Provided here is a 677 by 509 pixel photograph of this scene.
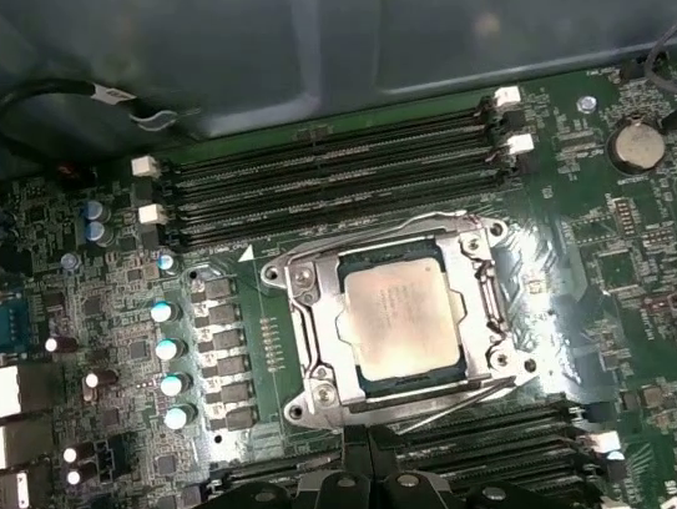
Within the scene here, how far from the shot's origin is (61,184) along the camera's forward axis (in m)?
0.21

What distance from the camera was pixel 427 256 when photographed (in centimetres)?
19.8

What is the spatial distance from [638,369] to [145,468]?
0.20 metres

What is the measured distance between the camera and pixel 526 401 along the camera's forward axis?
0.19m

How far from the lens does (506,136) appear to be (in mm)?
198

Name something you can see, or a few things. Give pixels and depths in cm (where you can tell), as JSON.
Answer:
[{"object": "silver cpu cover", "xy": [312, 329], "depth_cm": 19.5}, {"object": "thin wire lever", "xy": [471, 399]}, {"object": "coin battery", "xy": [636, 144], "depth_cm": 20.4}]

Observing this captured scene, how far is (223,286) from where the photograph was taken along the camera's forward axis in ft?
0.64

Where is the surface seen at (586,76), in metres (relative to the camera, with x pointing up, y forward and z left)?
(0.078, 0.216, -0.109)

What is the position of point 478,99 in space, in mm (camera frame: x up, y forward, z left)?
(67, 214, -60)

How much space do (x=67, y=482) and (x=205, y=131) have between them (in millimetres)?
146

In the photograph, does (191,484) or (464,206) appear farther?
(464,206)

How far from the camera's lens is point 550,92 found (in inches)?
8.47

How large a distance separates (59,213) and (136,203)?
0.135ft

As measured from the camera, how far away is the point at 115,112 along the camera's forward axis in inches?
7.20

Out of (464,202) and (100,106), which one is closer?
(100,106)

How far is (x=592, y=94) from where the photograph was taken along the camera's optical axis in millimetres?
215

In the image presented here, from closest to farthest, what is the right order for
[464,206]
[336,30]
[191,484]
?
[336,30] → [191,484] → [464,206]

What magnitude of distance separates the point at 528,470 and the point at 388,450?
0.08 m
